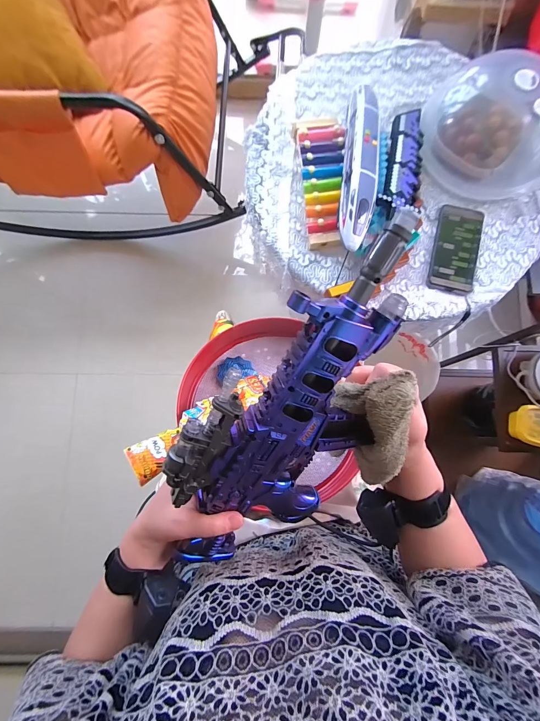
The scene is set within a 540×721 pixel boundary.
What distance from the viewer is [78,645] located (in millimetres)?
279

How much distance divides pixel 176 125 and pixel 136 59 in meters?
0.142

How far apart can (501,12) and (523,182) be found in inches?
15.36

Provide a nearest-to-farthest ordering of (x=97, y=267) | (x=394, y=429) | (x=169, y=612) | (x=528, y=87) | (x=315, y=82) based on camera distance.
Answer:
(x=394, y=429) → (x=169, y=612) → (x=528, y=87) → (x=315, y=82) → (x=97, y=267)

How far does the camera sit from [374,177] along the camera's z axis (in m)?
0.488

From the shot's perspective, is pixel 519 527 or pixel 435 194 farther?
pixel 519 527

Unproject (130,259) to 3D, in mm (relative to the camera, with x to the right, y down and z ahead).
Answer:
(-420, -292, 941)

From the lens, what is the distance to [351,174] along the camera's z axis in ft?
1.604

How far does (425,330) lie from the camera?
34.70 inches

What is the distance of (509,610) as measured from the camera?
25.0 cm

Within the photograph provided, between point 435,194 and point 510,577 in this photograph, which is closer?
point 510,577

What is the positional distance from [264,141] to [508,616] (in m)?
0.708

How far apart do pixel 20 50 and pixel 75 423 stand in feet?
2.841

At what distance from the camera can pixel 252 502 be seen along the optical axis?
274 millimetres

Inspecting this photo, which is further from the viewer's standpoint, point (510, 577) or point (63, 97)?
point (63, 97)

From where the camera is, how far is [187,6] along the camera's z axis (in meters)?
0.775

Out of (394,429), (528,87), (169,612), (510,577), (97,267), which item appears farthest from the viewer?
(97,267)

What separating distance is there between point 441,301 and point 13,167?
0.961 meters

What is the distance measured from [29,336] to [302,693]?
1.413 metres

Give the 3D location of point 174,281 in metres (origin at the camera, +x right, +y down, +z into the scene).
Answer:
(-0.312, -0.246, 1.020)

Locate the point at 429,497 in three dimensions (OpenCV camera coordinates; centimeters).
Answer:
(16.4, 14.5, 30.8)

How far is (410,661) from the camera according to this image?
0.187 metres

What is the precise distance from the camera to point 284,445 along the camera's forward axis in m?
0.244
